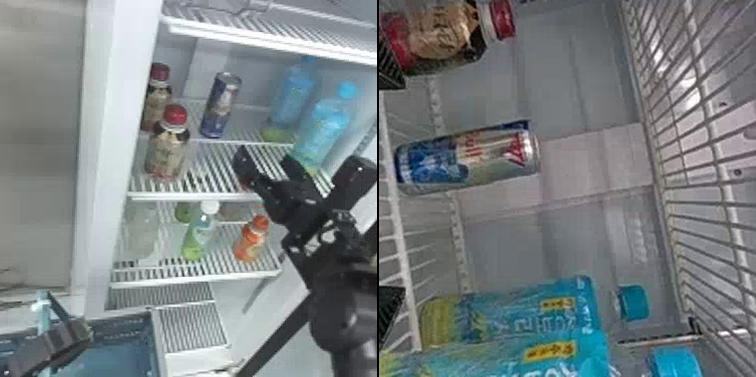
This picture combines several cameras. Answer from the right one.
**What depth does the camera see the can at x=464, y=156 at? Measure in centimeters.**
30.3 centimeters

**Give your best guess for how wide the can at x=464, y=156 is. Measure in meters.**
0.049 meters

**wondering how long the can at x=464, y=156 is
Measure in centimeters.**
13.2 centimeters

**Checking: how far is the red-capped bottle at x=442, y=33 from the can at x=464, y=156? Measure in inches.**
4.9 inches

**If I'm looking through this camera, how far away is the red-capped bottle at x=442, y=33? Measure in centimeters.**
32.5 centimeters

